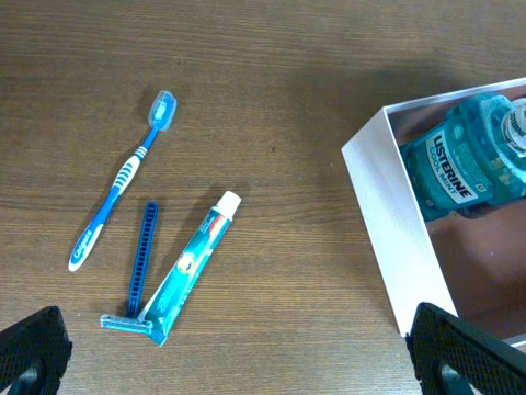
In standard image pixel coordinates, would the check x(the mouthwash bottle at pixel (473, 164)) > x(the toothbrush at pixel (164, 105)) pass?
Yes
If the toothbrush at pixel (164, 105) had to be moved to sit on the centre marker, should it go right or left?
Right
With a dark bar growing down from the image's top, would the toothpaste tube at pixel (161, 311) stay uncovered longer than the toothbrush at pixel (164, 105)?
Yes
If you index the photo as a matrix with rows counted from the top, does the toothbrush at pixel (164, 105) sit in an earlier row than the toothpaste tube at pixel (161, 311)?
Yes
In a mirror-image copy of the picture, is the toothpaste tube at pixel (161, 311) farther right than the mouthwash bottle at pixel (473, 164)?
Yes
